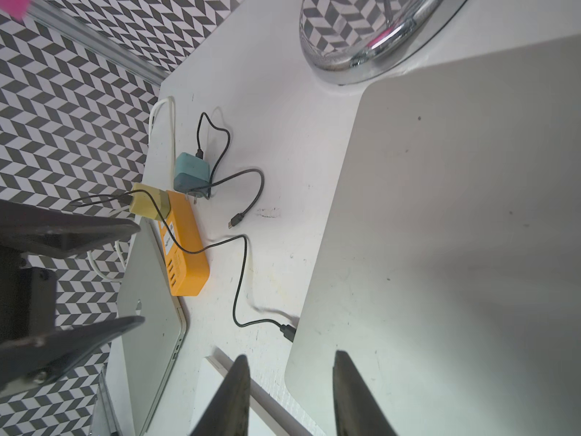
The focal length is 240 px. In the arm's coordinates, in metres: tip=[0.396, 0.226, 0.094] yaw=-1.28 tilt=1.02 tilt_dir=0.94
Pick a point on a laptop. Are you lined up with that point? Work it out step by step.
Laptop: at (150, 342)
Going straight down, the gripper lands at: (370, 345)
Gap right in the image: about -0.350 m
Gap up in the image: about -0.036 m
Image right, in the arm's axes = (cos(yaw), sin(yaw)) = (cos(-1.28), sin(-1.28)) = (0.287, -0.958)
Image up, in the arm's axes = (-sin(yaw), cos(yaw)) = (0.958, 0.287)
Move = gap right * image right + gap up * image up = -0.350 * (0.287, -0.958) + (-0.036) * (0.958, 0.287) = (-0.135, 0.325) m
Target = tip + move = (0.396, 0.226) + (-0.135, 0.325) = (0.261, 0.551) m
Length of the move = sqrt((-0.135)^2 + 0.325^2) = 0.352 m
Lined up (within 0.02 m)? 0.352 >= 0.02, so no
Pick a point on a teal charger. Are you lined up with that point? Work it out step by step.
Teal charger: at (191, 168)
Going straight down, the gripper lands at: (370, 345)
Gap right in the image: about -0.207 m
Gap up in the image: about 0.178 m
Image right, in the arm's axes = (cos(yaw), sin(yaw)) = (cos(-1.28), sin(-1.28)) = (0.287, -0.958)
Image up, in the arm's axes = (-sin(yaw), cos(yaw)) = (0.958, 0.287)
Move = gap right * image right + gap up * image up = -0.207 * (0.287, -0.958) + 0.178 * (0.958, 0.287) = (0.111, 0.249) m
Target = tip + move = (0.396, 0.226) + (0.111, 0.249) = (0.507, 0.475) m
Length of the move = sqrt(0.111^2 + 0.249^2) = 0.273 m
Lined up (within 0.02 m)? 0.273 >= 0.02, so no
